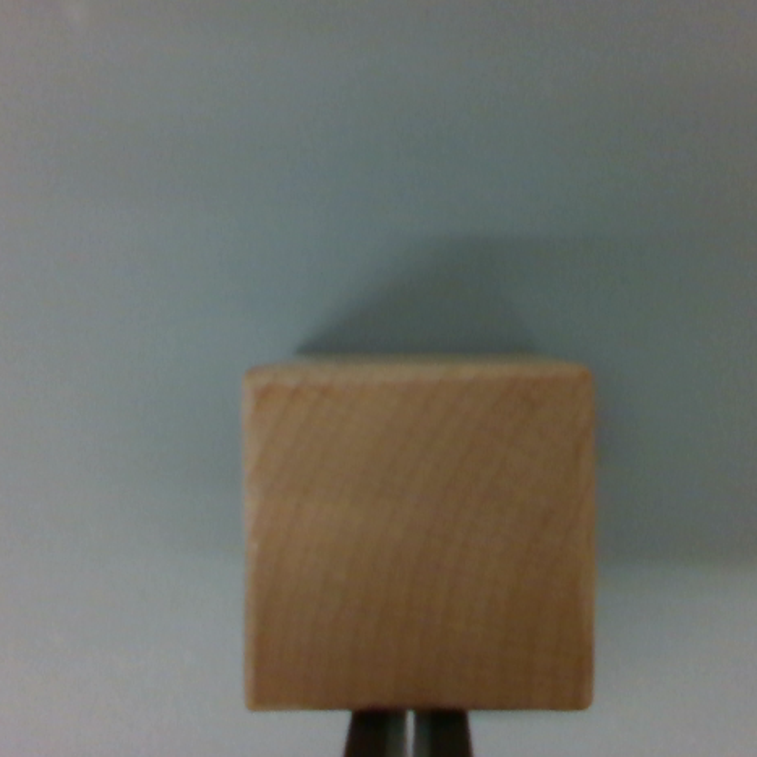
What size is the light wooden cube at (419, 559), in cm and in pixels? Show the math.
Actual span ≈ 4.2 cm
Edges: (419, 359), (419, 707)
Apparent span = 707 - 359 = 348 px
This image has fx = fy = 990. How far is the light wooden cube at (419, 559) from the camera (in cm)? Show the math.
Distance = focal length * actual span / apparent span = 990 * 4.2 / 348 = 11.9 cm
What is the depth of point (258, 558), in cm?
12.0
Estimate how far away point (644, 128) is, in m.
0.16
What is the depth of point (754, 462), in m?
0.17
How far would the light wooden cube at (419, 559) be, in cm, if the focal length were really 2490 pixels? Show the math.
Distance = focal length * actual span / apparent span = 2490 * 4.2 / 348 = 30.1 cm
